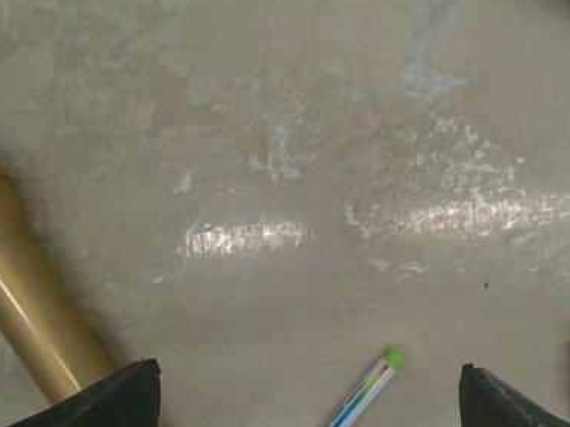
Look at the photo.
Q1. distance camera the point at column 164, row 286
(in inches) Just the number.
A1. 12.2

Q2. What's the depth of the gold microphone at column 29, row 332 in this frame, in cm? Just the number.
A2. 28.4

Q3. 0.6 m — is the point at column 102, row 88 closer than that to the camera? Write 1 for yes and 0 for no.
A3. 1

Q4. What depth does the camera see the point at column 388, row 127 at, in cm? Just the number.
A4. 30.1

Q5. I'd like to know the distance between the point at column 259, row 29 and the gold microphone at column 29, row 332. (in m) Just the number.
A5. 0.187

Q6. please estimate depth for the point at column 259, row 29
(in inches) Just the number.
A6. 12.5

